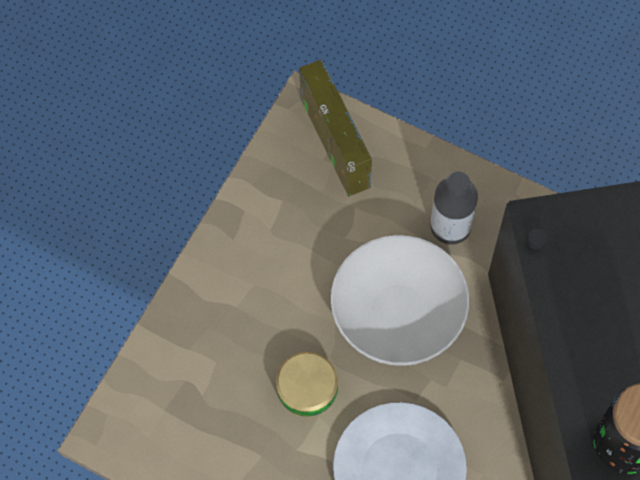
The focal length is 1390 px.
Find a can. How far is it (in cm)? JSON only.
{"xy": [307, 384], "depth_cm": 190.3}
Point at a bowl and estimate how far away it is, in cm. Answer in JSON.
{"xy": [400, 300], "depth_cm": 198.2}
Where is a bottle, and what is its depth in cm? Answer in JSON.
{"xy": [453, 209], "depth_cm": 191.9}
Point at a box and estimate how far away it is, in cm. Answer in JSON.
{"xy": [335, 128], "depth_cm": 198.7}
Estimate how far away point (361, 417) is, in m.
1.900
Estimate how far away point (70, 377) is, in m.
2.721
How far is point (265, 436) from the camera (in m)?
1.911
